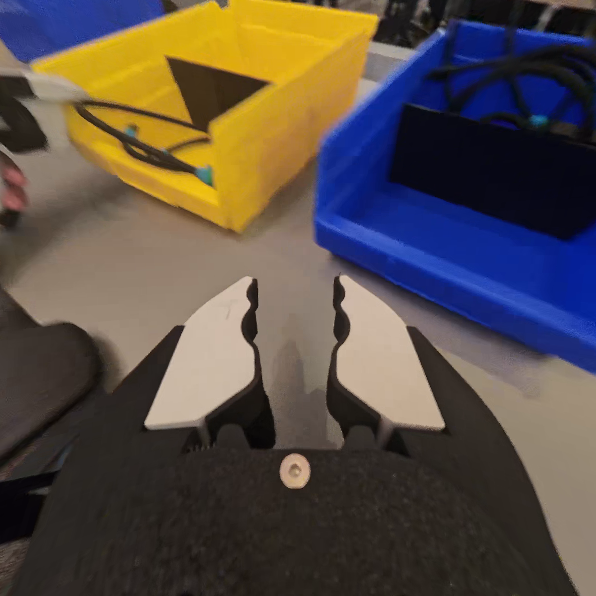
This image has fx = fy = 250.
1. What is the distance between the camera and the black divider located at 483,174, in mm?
235 mm.
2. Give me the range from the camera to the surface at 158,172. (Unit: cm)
23.0 cm.
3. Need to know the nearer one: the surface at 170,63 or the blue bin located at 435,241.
The blue bin located at 435,241.
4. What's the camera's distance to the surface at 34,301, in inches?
8.6 in.
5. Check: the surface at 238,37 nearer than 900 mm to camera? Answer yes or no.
Yes.
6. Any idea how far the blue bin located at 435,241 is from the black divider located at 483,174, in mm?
74 mm.
